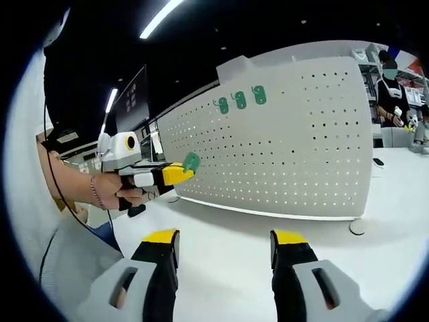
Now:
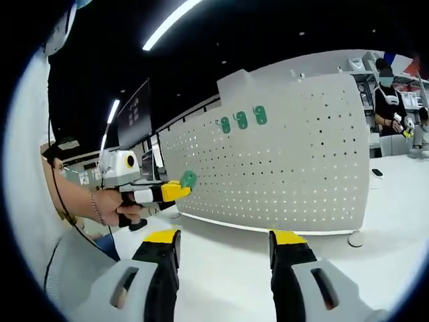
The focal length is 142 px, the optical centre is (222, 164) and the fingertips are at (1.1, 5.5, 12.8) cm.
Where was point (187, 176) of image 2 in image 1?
[189, 158]
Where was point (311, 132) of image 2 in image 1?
[312, 113]
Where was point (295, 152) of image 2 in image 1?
[296, 133]
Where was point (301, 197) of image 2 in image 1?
[301, 179]
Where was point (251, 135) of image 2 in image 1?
[249, 115]
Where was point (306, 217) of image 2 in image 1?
[307, 201]
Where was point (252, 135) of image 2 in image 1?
[251, 115]
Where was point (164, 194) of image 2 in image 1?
[165, 178]
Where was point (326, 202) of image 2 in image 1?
[328, 186]
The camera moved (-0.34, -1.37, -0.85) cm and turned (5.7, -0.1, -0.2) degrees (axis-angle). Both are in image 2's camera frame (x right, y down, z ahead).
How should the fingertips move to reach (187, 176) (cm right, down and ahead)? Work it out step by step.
Match in image 1: (189, 158)
Lens distortion: small
Without the rotation = (189, 158) rotated by (-5.7, 0.1, 0.2) degrees = (189, 172)
Parallax in y = 172 - 176 = -4 px, too small to triangulate
Depth ≈ 23.5 cm
Right of the camera ≈ -6.0 cm
Down from the camera ≈ 2.0 cm
From the fingertips = (right, down, depth) - fingertips = (-6.0, 2.0, 23.5) - (1.1, 5.5, 12.8) = (-7.1, -3.5, 10.7) cm
Between the fingers? no
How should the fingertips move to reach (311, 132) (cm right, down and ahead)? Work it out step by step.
Match in image 1: (312, 113)
Lens distortion: too large to triangulate
Depth ≈ 25.2 cm
Right of the camera ≈ 18.7 cm
Down from the camera ≈ -6.8 cm
From the fingertips = (right, down, depth) - fingertips = (18.7, -6.8, 25.2) - (1.1, 5.5, 12.8) = (17.6, -12.3, 12.4) cm
Between the fingers? no
